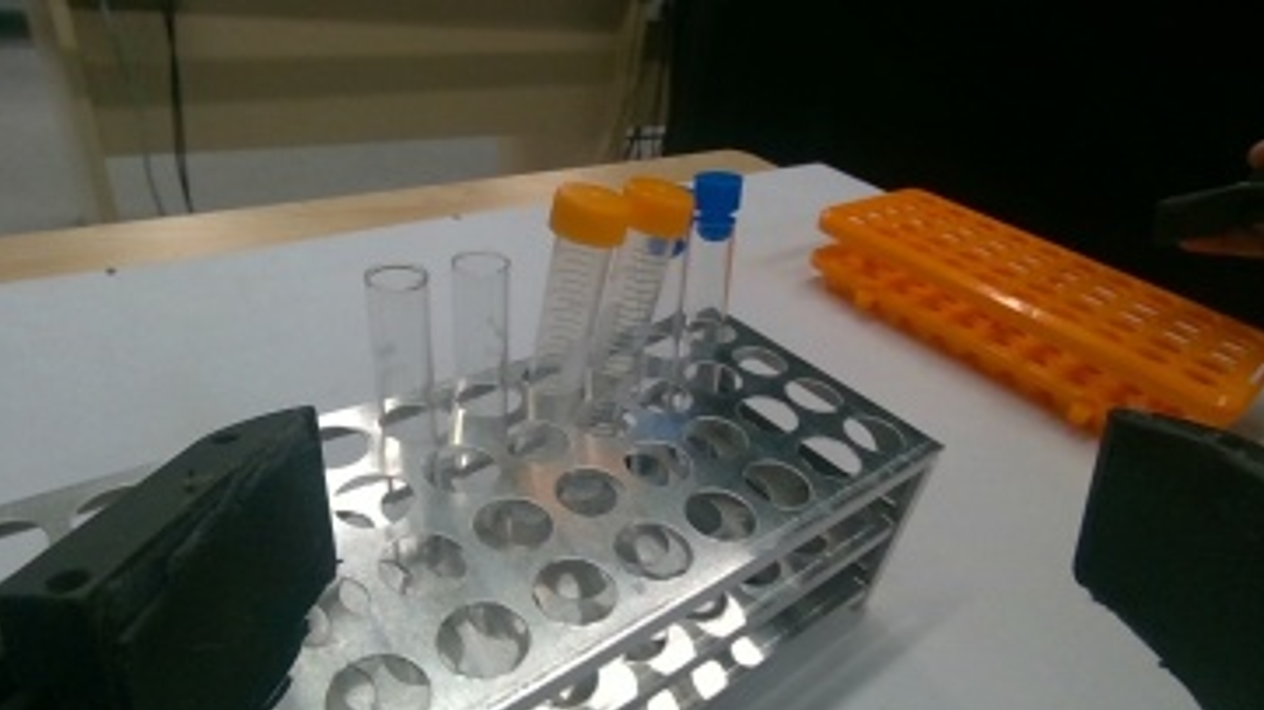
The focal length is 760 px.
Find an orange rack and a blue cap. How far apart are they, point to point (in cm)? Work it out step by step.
Orange rack: at (1080, 334), depth ~ 38.7 cm
Blue cap: at (719, 183), depth ~ 24.6 cm
Gap in the image plane ~ 20.6 cm
Depth gap = 38.7 - 24.6 = 14.1 cm
Distance = sqrt(gap in the image plane**2 + depth gap**2) = sqrt(20.6**2 + 14.1**2) = 25.0 cm
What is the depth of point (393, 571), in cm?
16.6
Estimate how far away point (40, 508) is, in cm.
16.5
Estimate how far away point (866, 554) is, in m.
0.256
